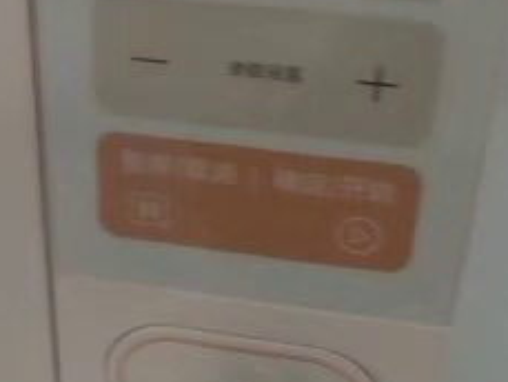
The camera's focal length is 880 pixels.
What is the depth value of the orange rectangular key (cm)? Reply in plain English. -> The orange rectangular key sits about 16.1cm away.
The length of the orange rectangular key is what (cm)? Reply in plain English. -> Somewhere around 5.9cm.
